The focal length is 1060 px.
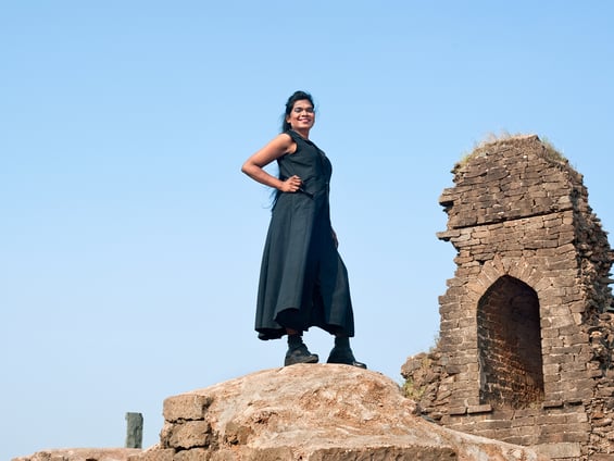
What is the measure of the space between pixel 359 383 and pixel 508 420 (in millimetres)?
10635

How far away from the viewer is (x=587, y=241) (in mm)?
16349

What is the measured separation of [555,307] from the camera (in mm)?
15834

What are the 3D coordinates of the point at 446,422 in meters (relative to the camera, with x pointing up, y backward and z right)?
(-2.91, -16.07, 2.11)

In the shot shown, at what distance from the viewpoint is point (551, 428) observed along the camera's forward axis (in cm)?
1519

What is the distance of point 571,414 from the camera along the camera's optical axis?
597 inches

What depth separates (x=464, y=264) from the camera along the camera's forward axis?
16.9m

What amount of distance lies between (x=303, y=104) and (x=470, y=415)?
1048 cm

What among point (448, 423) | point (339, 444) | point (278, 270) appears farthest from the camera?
point (448, 423)

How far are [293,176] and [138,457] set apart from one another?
5.94 feet

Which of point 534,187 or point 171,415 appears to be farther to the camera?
point 534,187

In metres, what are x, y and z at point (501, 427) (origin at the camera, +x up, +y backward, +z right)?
(-2.90, -15.57, 2.86)

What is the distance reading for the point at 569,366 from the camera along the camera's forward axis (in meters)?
15.4

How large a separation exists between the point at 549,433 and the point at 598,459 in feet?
2.53

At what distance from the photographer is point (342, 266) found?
6.17 meters

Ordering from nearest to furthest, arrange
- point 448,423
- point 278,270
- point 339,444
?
point 339,444
point 278,270
point 448,423

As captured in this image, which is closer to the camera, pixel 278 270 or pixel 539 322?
pixel 278 270

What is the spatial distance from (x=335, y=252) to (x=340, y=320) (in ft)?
1.45

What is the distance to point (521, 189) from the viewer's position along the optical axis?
16.5 metres

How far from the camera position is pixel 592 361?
15.4 metres

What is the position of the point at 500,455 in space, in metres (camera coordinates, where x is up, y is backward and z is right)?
(-1.17, -5.52, 1.01)

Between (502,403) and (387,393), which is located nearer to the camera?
(387,393)

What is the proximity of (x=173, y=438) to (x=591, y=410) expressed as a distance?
1079cm
